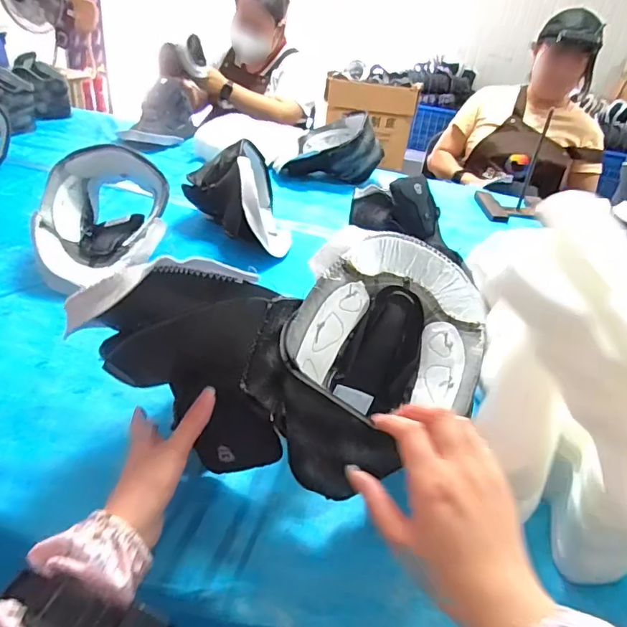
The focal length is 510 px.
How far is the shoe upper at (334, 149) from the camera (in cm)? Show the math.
Edge pixels: (273, 168), (373, 127)
Actual size ~ 26.9 cm
Size in pixels = sqrt((373 - 273)**2 + (168 - 127)**2) = 108 px
Distance = focal length * actual size / size in pixels = 510 * 26.9 / 108 = 127.0 cm
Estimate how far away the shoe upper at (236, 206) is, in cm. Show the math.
Edge pixels: (213, 158), (282, 258)
Actual size ~ 22.3 cm
Size in pixels = sqrt((282 - 213)**2 + (258 - 158)**2) = 121 px
Distance = focal length * actual size / size in pixels = 510 * 22.3 / 121 = 94.0 cm
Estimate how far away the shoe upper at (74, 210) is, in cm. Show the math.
Edge pixels: (90, 146), (90, 285)
Actual size ~ 22.5 cm
Size in pixels = 285 - 146 = 139 px
Distance = focal length * actual size / size in pixels = 510 * 22.5 / 139 = 82.6 cm
